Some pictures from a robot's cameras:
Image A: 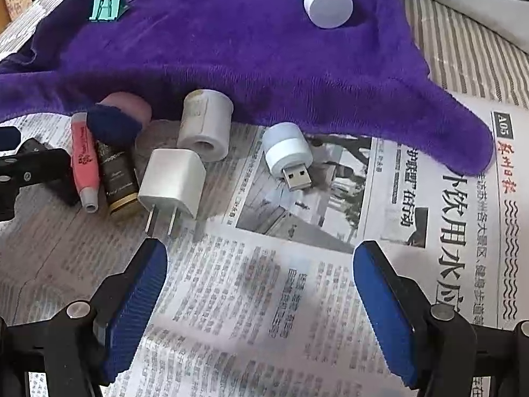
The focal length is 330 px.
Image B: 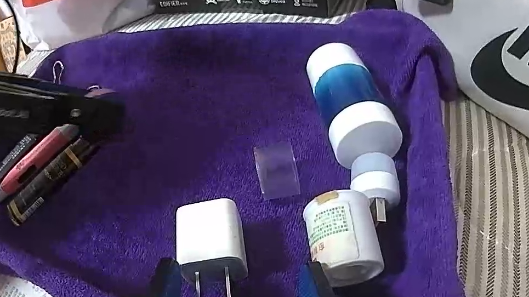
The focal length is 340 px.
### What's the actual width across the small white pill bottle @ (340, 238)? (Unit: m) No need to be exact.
0.03 m.

